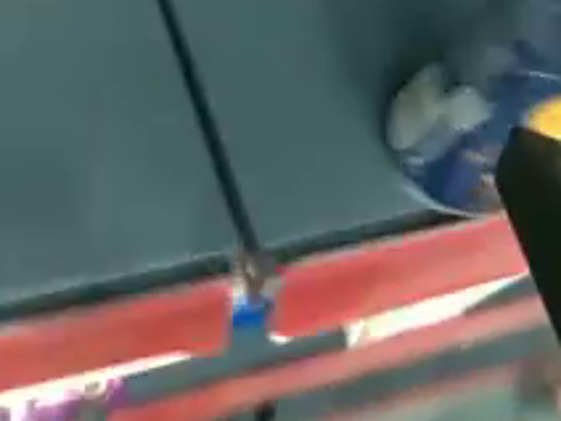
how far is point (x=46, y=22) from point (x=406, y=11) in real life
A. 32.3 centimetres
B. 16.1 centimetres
B
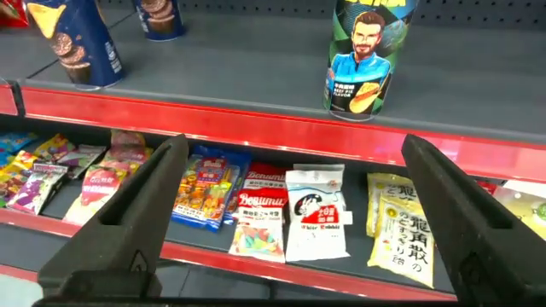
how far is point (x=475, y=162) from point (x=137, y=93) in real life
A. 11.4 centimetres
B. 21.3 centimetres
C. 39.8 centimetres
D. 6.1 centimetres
C
